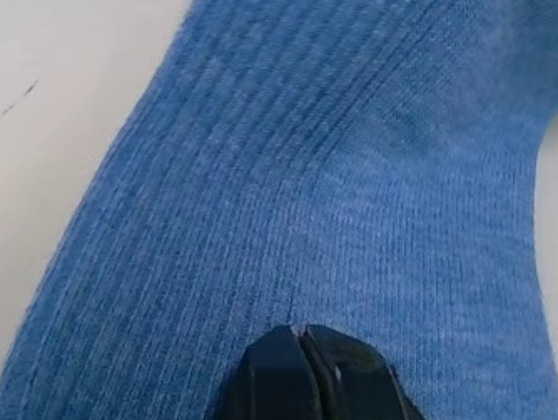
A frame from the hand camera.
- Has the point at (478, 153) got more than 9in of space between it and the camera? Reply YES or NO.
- NO.
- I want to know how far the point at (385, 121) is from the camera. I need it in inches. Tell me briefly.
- Maybe 4.5in.
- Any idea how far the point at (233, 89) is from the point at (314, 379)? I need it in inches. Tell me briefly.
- Just about 2.0in.
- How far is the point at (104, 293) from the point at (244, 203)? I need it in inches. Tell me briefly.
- About 1.1in.
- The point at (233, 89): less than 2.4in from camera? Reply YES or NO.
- NO.
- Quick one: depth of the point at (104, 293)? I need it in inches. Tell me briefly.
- Roughly 3.4in from the viewpoint.
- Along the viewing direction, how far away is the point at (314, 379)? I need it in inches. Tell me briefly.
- The camera is 3.0in from the point at (314, 379).
